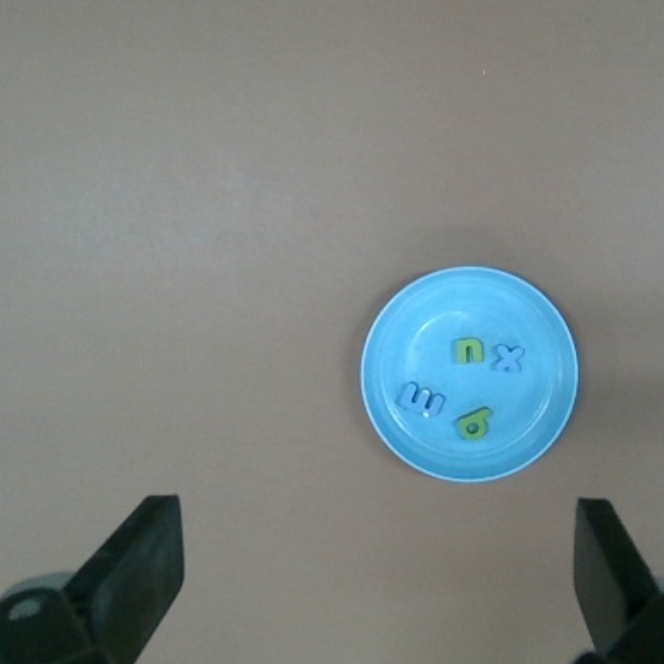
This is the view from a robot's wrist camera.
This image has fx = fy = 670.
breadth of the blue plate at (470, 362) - 19.8 cm
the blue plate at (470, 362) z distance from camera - 63.2 cm
